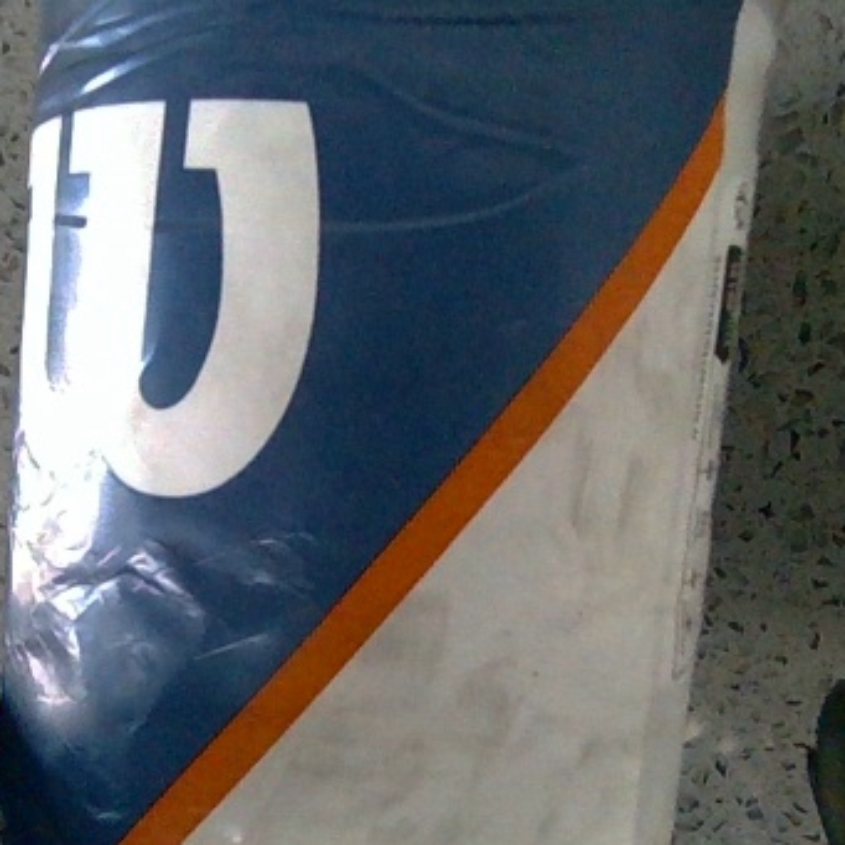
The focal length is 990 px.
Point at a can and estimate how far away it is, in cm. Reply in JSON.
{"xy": [380, 447], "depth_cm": 7.3}
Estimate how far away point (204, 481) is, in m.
0.075
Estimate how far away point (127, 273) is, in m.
0.076
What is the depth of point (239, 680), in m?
0.076
